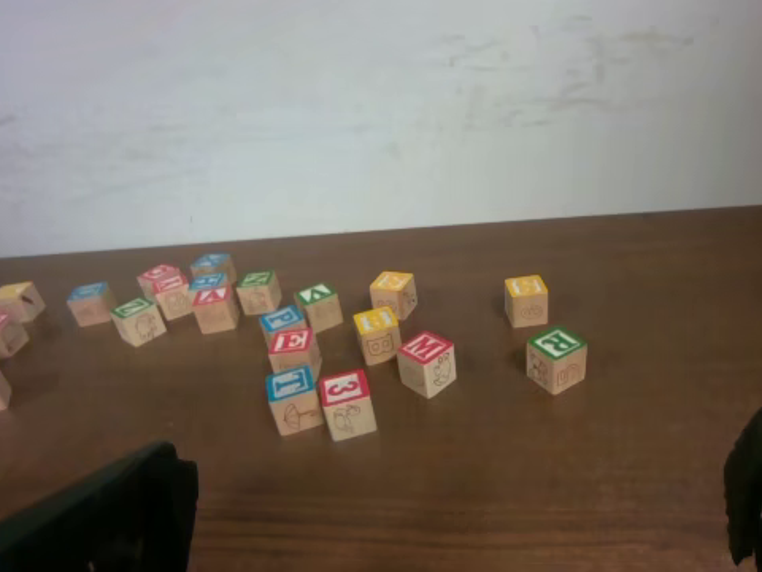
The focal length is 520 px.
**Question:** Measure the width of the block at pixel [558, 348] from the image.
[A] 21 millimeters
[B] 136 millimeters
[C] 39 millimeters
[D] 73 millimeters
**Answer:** C

